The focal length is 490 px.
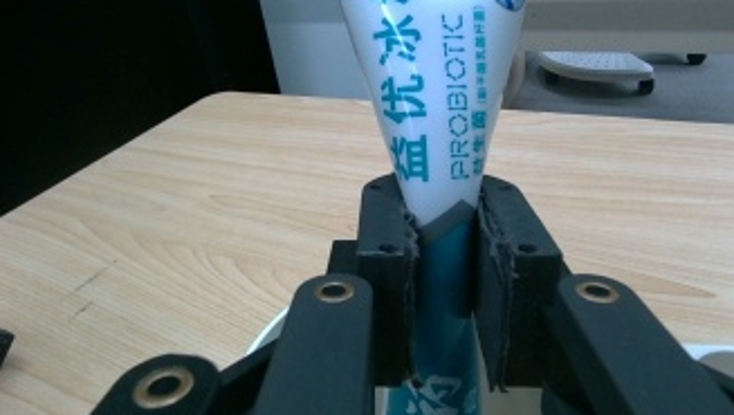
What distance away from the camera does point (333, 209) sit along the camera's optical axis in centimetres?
33.6

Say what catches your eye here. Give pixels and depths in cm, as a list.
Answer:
- tube (429,72): 7.9 cm

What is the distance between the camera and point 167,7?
4.485 ft

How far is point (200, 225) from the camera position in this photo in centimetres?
34.8

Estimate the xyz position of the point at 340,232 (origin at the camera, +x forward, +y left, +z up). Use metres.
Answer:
(0.314, 0.017, -0.015)

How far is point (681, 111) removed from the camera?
152.3 cm

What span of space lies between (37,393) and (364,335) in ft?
0.855

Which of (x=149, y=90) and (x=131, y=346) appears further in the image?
(x=149, y=90)

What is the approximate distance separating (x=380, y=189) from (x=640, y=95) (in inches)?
73.86

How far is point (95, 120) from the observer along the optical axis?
1351 millimetres

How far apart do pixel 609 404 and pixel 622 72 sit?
189.5 centimetres

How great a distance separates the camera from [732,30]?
3.468 feet

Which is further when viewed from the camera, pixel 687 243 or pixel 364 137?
pixel 364 137

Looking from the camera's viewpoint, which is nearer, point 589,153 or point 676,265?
point 676,265

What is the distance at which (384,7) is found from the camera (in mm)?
76

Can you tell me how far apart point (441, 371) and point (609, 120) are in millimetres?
348

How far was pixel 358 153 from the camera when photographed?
39.6 centimetres

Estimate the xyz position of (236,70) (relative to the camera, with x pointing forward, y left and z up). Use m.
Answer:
(1.516, 0.402, 0.426)
